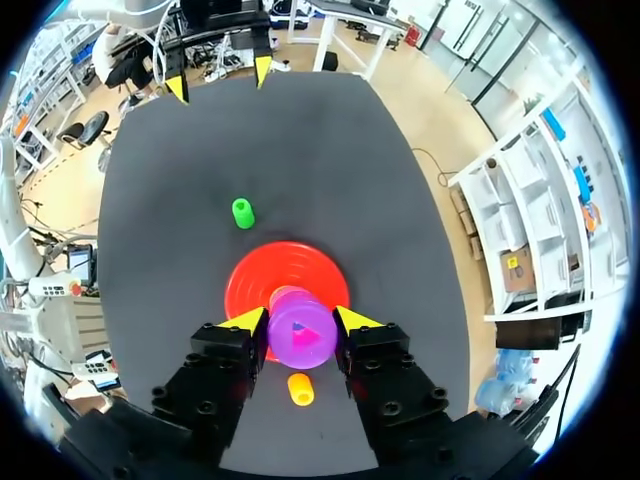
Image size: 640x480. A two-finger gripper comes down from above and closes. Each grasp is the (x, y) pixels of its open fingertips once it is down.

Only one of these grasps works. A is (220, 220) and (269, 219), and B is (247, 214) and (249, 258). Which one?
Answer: A

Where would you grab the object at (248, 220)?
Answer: [[229, 222], [259, 210]]

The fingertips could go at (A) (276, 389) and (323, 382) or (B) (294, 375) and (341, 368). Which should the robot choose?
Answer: A

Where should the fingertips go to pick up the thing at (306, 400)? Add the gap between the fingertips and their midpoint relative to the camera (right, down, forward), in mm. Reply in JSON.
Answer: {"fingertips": [[282, 391], [318, 383]], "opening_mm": 51, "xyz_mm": [-11, 210, 233]}

